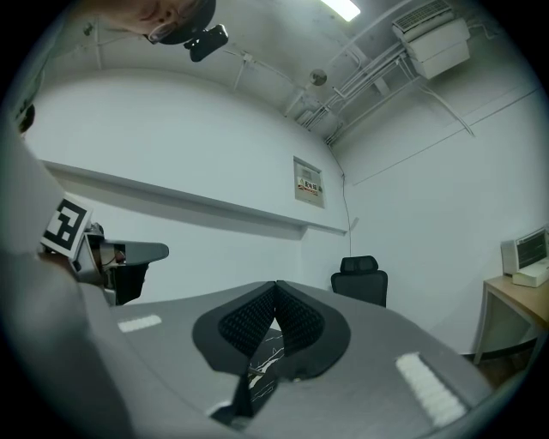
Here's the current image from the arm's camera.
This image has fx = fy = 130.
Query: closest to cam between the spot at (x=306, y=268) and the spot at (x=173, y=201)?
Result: The spot at (x=173, y=201) is nearer.
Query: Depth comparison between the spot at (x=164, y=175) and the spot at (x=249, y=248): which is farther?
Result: the spot at (x=249, y=248)
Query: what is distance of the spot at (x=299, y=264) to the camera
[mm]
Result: It's about 1152 mm away.
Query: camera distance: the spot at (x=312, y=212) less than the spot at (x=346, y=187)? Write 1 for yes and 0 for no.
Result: 1
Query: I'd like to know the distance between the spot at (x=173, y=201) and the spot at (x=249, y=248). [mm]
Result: Roughly 643 mm in a straight line.
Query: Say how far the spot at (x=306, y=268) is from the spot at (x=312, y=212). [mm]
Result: approx 524 mm
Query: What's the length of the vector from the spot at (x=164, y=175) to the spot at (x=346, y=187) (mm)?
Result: 1961 mm
